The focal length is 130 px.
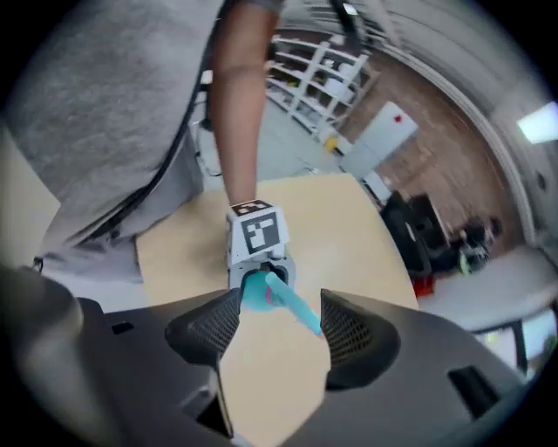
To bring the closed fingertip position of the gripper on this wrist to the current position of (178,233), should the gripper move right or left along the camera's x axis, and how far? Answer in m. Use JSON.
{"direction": "left", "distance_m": 0.234}

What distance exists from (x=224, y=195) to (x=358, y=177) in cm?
253.0

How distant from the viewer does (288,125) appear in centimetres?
245.2

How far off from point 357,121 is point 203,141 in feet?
9.69

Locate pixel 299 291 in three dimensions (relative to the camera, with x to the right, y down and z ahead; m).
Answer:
(0.056, 0.177, 0.332)

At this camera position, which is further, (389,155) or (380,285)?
(389,155)

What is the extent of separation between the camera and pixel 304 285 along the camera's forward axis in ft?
1.12

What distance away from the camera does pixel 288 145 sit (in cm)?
207.9

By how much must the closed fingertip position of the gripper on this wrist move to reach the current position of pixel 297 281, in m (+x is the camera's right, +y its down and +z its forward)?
(0.059, 0.099, 0.235)

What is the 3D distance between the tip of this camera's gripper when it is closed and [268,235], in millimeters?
78

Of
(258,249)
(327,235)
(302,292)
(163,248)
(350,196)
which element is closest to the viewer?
(258,249)

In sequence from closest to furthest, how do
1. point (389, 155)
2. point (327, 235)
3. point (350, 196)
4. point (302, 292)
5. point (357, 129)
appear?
1. point (302, 292)
2. point (327, 235)
3. point (350, 196)
4. point (389, 155)
5. point (357, 129)

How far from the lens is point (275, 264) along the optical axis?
9.15 inches

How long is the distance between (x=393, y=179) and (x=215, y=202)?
306.4cm

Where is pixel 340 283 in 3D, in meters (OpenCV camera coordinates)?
(0.200, 0.186, 0.383)

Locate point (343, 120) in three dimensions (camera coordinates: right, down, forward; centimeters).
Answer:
(142.3, -233.6, 227.6)

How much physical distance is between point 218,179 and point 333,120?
8.855ft

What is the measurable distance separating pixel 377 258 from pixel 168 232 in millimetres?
747

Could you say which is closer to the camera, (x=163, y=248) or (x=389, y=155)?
(x=163, y=248)

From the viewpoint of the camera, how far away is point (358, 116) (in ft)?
6.64

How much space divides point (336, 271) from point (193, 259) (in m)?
0.41

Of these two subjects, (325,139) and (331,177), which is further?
(325,139)

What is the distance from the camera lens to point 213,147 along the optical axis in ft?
4.94

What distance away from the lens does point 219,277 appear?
10.79 inches

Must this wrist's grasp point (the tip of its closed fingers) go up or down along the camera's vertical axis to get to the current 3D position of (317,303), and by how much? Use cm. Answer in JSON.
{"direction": "down", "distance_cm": 16.8}

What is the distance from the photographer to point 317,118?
8.716 feet

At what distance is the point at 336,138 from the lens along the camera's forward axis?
8.521 ft
